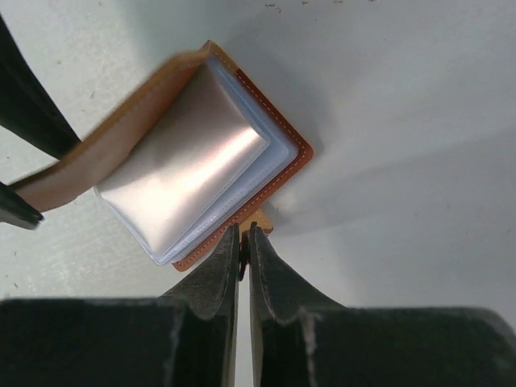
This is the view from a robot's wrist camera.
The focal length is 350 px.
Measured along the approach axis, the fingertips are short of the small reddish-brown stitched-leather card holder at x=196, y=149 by 3.3 cm.
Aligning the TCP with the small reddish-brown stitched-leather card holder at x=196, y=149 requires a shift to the left.
